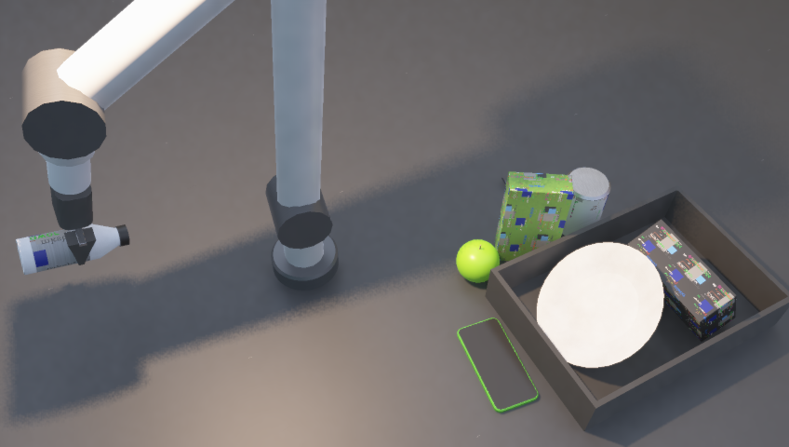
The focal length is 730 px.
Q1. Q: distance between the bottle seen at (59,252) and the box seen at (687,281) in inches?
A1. About 35.2 inches

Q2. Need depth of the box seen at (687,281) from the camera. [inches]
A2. About 42.6 inches

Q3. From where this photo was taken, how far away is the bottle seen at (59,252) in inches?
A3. About 39.1 inches

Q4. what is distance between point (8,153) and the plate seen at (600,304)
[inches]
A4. About 43.4 inches

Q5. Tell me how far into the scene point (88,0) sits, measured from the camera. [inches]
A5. About 66.6 inches

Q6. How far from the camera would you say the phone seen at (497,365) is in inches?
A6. About 43.3 inches

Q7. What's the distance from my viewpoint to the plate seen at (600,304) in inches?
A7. About 44.3 inches

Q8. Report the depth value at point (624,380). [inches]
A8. About 43.1 inches

